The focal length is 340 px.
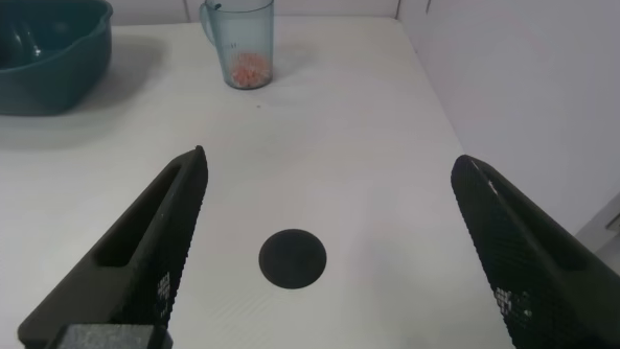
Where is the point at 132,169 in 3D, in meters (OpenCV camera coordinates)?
(-0.193, -0.005, 0.363)

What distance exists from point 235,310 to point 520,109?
29.8 centimetres

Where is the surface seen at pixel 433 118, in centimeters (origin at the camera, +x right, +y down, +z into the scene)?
(15.8, -7.2, 43.8)

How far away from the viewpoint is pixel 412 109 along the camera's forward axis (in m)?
0.45

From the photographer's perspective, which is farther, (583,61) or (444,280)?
(444,280)

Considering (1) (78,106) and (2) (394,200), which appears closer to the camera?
(2) (394,200)

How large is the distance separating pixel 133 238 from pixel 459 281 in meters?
0.27

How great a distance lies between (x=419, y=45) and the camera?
540 mm

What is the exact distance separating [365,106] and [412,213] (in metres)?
0.18

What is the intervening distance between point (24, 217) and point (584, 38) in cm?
48.9

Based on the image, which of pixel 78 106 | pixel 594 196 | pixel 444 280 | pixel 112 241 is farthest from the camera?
pixel 78 106

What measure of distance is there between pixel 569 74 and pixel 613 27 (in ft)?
0.13

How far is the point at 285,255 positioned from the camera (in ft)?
0.97

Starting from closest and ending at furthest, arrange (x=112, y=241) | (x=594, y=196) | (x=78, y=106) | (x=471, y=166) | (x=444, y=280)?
(x=112, y=241) → (x=471, y=166) → (x=594, y=196) → (x=444, y=280) → (x=78, y=106)

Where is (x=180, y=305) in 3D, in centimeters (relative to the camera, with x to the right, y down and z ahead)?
(-10.2, 10.3, 26.2)

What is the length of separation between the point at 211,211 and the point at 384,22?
1.672ft

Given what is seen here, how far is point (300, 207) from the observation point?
0.33m

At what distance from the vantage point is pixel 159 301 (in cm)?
8.2

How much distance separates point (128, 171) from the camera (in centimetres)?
36.0

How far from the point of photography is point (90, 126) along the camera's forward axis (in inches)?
16.20

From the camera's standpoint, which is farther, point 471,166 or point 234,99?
point 234,99

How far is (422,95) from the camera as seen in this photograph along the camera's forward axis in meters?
0.47

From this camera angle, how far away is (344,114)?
43.9cm
